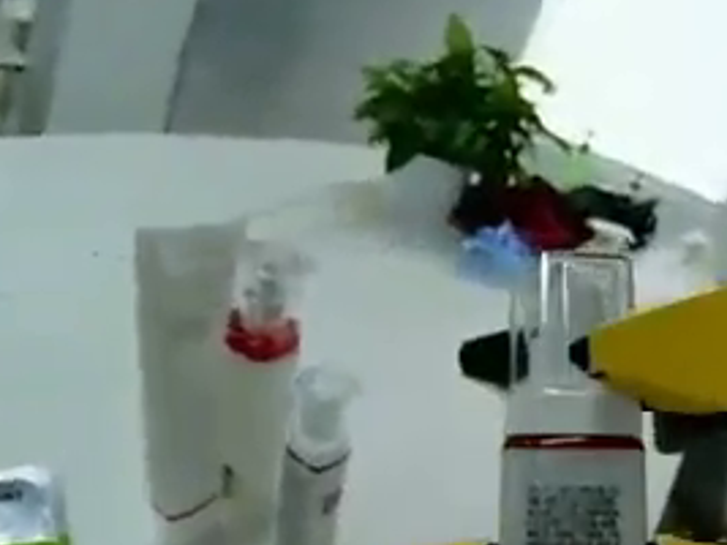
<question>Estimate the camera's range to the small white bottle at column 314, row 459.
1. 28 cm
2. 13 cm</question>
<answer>1. 28 cm</answer>
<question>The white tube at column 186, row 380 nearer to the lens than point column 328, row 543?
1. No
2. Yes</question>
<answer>2. Yes</answer>
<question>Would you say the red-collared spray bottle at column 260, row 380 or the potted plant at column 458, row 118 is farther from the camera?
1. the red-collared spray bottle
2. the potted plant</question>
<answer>2. the potted plant</answer>
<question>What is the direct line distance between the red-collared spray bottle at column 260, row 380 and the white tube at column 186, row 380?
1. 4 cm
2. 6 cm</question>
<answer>1. 4 cm</answer>
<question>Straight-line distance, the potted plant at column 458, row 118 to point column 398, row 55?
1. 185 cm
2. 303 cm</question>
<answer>1. 185 cm</answer>
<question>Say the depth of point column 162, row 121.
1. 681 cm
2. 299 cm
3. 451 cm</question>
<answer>2. 299 cm</answer>
